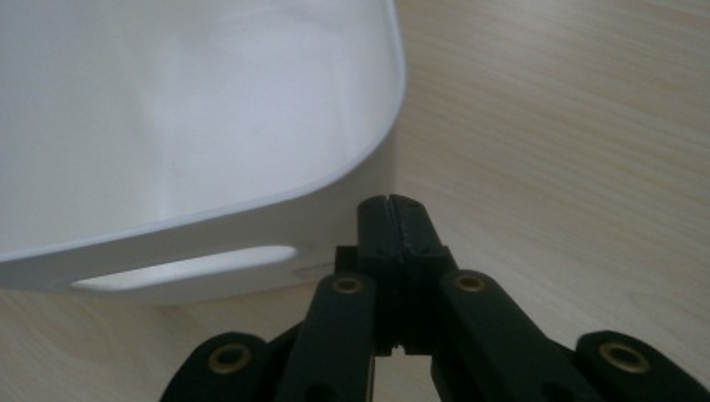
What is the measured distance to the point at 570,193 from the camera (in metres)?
0.23

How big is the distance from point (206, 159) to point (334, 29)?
0.15 metres

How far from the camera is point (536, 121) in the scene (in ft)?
0.84

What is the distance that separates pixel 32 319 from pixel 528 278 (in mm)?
324

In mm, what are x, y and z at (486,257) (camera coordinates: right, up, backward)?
(82, -35, -225)

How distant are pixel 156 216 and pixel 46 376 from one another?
11.7 centimetres

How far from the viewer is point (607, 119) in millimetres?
251

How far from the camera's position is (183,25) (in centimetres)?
32.7

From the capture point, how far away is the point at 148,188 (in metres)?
0.27

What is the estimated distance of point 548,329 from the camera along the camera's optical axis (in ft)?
0.68

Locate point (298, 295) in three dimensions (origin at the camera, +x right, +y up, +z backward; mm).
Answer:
(-35, -60, -230)

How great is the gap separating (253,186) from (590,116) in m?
0.24

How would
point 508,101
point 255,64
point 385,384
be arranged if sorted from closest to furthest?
1. point 385,384
2. point 508,101
3. point 255,64

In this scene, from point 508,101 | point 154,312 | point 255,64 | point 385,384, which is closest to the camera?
point 385,384

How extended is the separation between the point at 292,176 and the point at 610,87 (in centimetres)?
23.6

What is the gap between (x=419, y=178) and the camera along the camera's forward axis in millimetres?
250

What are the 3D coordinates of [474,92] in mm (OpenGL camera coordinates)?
(89, 80, -270)

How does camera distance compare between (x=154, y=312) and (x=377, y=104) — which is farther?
(x=377, y=104)

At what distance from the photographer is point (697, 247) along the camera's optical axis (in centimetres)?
21.4

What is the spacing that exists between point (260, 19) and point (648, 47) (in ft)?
1.01

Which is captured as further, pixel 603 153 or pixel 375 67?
pixel 375 67

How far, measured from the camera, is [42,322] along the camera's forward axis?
0.793ft
